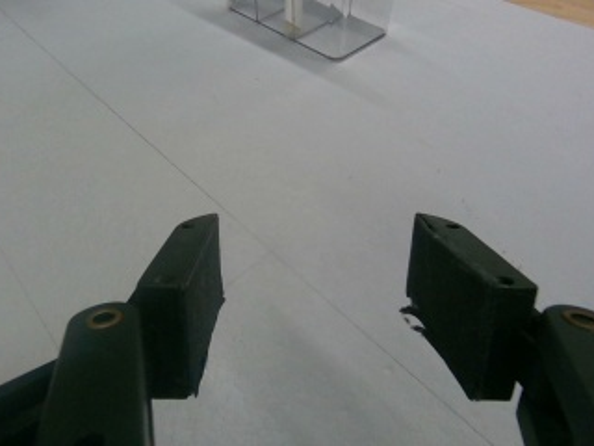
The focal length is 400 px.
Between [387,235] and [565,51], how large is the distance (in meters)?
0.21

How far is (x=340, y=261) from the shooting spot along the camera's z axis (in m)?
0.18

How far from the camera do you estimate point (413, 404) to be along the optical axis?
0.475ft

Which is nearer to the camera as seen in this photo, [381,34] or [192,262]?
[192,262]

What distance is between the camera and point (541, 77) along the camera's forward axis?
0.874ft

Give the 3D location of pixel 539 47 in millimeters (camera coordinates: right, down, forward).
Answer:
(169, -123, 288)

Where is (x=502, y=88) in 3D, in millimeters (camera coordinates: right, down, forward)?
(130, -85, 260)

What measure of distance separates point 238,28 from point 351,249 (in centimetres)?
21.9

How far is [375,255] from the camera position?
18.3 cm

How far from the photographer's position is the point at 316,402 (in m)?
0.14

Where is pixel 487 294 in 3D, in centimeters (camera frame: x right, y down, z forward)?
(3.3, 1.3, 7.2)

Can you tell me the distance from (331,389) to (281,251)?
0.208ft

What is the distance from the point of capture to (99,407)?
0.163 feet

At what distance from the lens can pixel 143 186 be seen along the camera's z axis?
0.690 feet

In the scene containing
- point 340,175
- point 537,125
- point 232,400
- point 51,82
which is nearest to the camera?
point 232,400

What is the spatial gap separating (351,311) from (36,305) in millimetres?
135

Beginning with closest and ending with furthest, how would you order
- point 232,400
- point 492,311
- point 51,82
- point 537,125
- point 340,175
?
point 492,311
point 232,400
point 340,175
point 537,125
point 51,82

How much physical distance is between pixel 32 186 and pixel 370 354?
193 millimetres

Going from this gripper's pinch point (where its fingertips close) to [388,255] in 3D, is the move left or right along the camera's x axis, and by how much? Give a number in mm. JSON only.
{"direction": "right", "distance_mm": 37}

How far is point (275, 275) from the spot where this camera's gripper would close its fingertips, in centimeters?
6.8

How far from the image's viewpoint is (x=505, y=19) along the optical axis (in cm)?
31.3

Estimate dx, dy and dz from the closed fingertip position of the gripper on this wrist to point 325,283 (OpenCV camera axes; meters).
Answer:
(0.008, 0.020, 0.062)

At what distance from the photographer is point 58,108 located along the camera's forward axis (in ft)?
0.83

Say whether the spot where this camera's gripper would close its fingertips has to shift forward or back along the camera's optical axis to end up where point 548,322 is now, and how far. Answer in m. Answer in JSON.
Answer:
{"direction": "back", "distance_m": 0.045}

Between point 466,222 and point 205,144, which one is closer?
point 466,222

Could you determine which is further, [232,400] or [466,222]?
[466,222]

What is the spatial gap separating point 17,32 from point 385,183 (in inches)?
12.71
